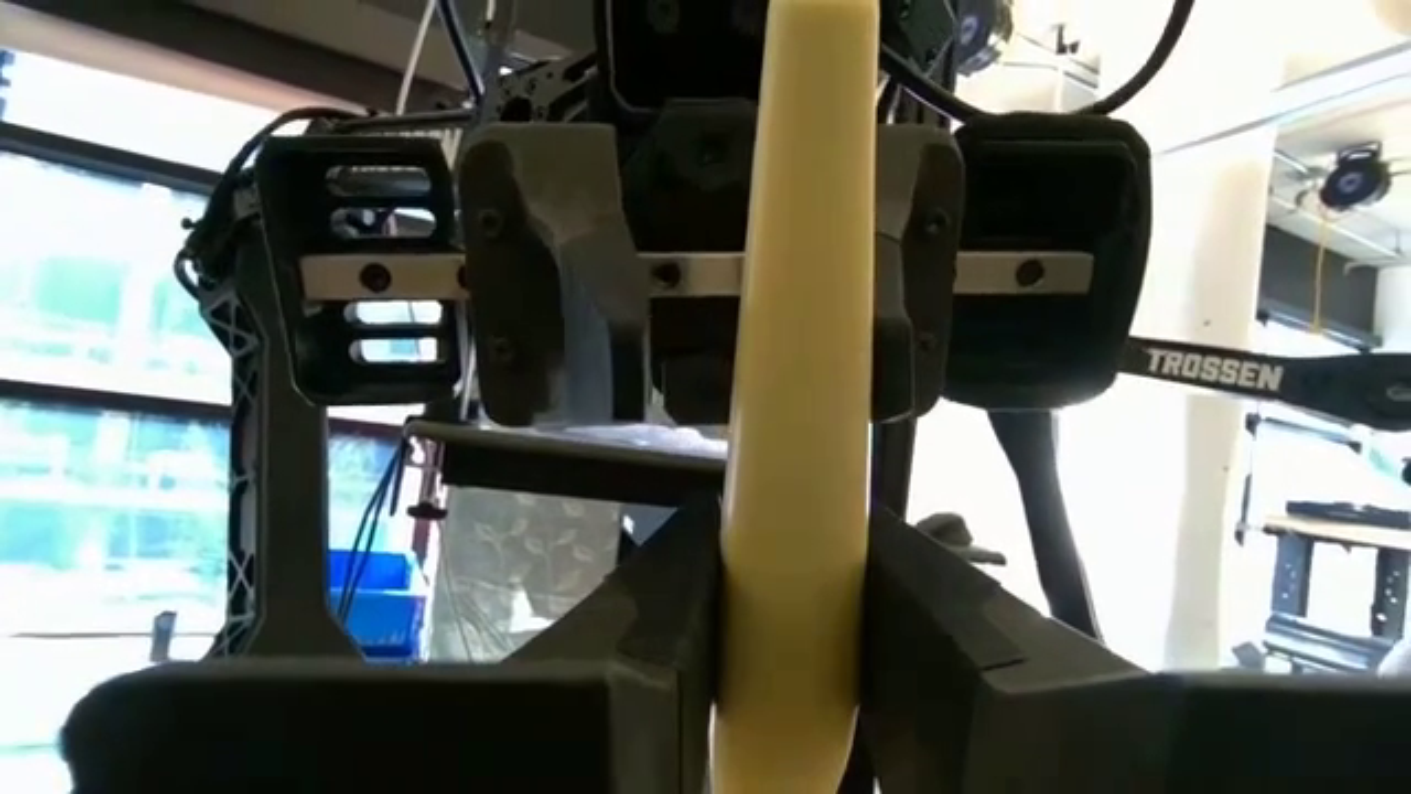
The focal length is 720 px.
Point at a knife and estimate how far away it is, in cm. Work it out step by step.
Pixel: (794, 331)
Edge pixels: (732, 393), (870, 400)
Span in the image = sqrt((870 - 732)^2 + (400 - 393)^2) = 138 px
Physical span ≈ 1.6 cm
Distance = focal length * physical span / span in the image = 720 * 1.6 / 138 = 8.3 cm
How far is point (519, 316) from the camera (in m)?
0.137
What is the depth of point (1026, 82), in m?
2.182
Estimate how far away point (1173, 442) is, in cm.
234.1
